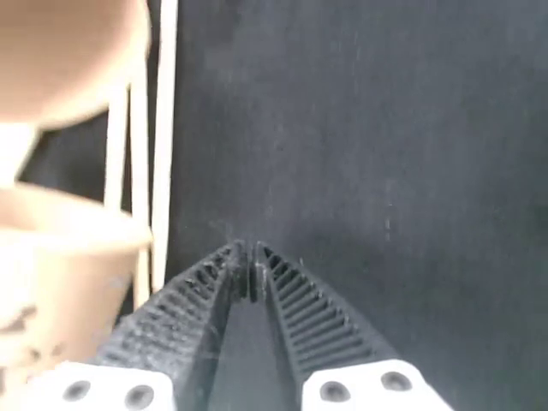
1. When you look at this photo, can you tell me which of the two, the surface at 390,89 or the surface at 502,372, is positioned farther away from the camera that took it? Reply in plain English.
It's the surface at 390,89.
